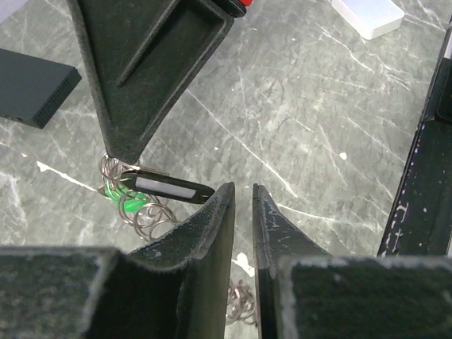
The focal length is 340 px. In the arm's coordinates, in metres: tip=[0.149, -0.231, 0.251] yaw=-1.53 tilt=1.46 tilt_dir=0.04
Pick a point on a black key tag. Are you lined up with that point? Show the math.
Black key tag: pixel (142, 180)
Spot straight below the gripper: (262, 293)
Error right in the image: about -0.053 m
Error up in the image: about 0.013 m
Image right, in the arm's axes = (cos(yaw), sin(yaw)) = (cos(-1.53), sin(-1.53)) = (0.041, -0.999)
Image up, in the arm's axes = (-sin(yaw), cos(yaw)) = (0.999, 0.041)
Move = error right * image right + error up * image up = -0.053 * (0.041, -0.999) + 0.013 * (0.999, 0.041) = (0.011, 0.053) m
New position = tip + move = (0.149, -0.231) + (0.011, 0.053) = (0.160, -0.178) m
Length of the move = sqrt(0.011^2 + 0.053^2) = 0.054 m
Lined up (within 0.02 m)? 0.054 >= 0.02, so no
